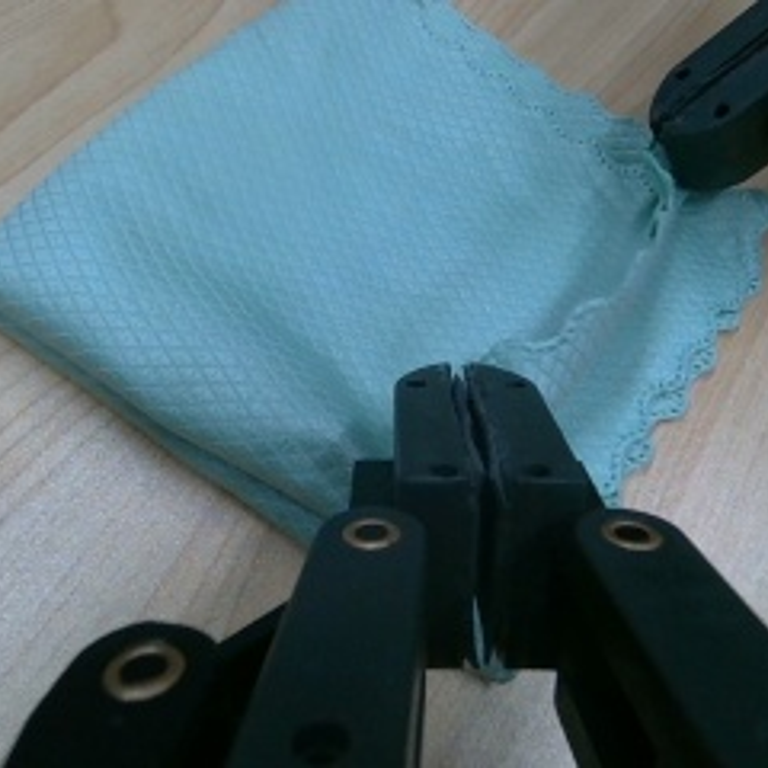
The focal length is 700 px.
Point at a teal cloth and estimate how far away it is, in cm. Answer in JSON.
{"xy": [360, 212], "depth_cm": 14.6}
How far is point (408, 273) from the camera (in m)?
0.141
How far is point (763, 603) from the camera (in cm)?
12.2
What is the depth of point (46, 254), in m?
0.124
